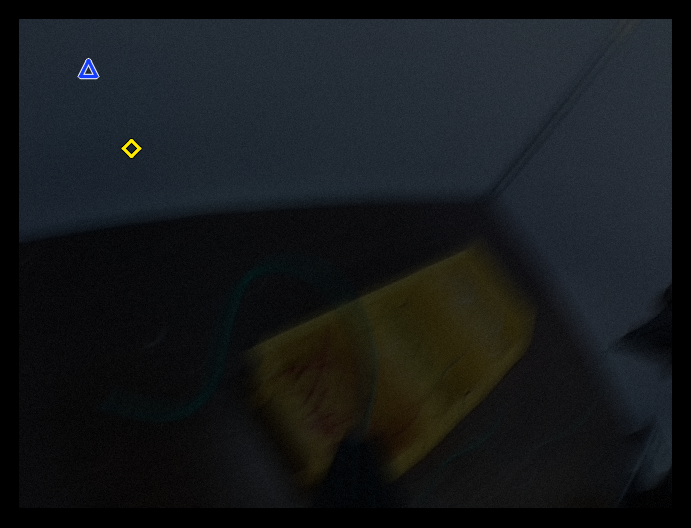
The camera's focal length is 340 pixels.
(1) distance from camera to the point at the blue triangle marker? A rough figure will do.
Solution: 9 inches.
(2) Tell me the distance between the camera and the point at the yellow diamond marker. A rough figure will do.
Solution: 13 inches.
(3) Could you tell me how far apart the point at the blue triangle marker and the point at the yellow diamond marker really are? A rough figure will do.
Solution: 5 inches.
